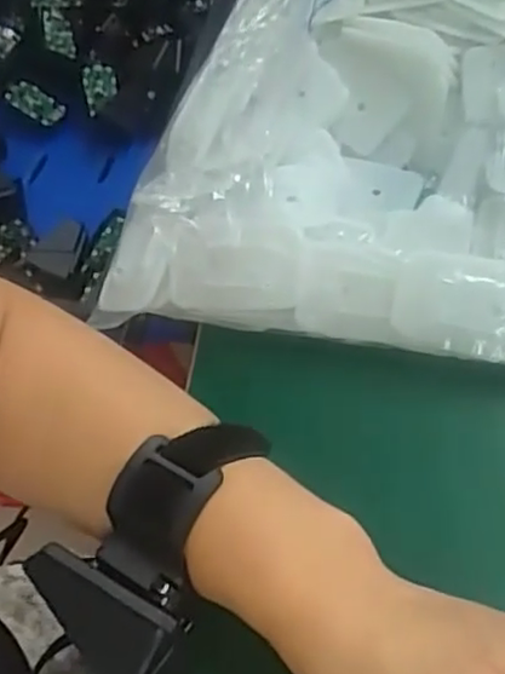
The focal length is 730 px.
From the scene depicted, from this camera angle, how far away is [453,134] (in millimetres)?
394

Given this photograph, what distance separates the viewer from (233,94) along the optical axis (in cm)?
38.8

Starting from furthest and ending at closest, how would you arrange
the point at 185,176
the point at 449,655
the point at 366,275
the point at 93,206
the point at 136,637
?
1. the point at 93,206
2. the point at 185,176
3. the point at 366,275
4. the point at 136,637
5. the point at 449,655

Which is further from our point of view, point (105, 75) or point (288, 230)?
point (105, 75)

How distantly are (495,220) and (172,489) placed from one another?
0.650ft

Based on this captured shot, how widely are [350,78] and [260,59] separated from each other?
0.06 meters

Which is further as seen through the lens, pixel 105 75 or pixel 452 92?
pixel 105 75

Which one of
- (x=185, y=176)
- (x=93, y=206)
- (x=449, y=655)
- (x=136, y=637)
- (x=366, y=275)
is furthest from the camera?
(x=93, y=206)

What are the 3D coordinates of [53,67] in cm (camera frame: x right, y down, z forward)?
(-19.9, -27.5, 76.5)

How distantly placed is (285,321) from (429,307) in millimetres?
70

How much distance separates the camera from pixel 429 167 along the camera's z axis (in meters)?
0.40

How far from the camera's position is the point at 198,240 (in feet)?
1.19

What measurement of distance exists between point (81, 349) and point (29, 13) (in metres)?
0.62

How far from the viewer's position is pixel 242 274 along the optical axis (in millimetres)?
354

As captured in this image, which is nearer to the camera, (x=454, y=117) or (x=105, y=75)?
(x=454, y=117)

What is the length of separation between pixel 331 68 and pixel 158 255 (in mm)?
144

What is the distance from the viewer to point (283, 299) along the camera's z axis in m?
0.35

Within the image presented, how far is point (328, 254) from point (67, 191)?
44.4cm

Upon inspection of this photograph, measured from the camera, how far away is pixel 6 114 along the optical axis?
76.6cm

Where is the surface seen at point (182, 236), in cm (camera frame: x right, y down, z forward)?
(-3.4, -5.0, 36.6)

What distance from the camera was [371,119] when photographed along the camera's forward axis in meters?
0.41

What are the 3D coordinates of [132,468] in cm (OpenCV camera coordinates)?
(-4.3, 4.8, 27.5)

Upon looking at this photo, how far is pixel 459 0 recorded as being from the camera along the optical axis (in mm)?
380
